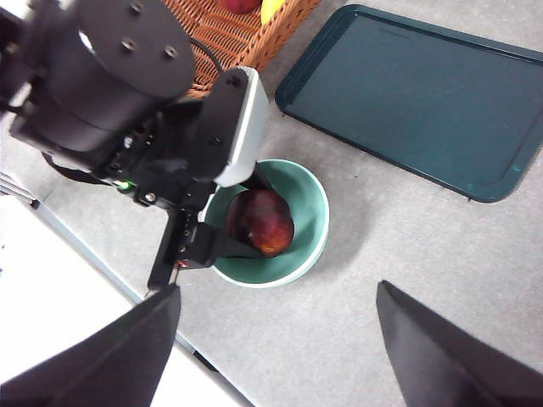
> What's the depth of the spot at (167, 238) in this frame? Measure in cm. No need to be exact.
About 27 cm.
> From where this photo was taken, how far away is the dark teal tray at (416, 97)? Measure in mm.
Approximately 393 mm.
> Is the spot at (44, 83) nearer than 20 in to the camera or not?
Yes
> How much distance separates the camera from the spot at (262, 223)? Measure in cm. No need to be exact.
It's 32 cm away.
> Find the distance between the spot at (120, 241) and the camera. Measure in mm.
Depth: 442 mm.
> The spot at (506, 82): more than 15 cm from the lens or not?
Yes
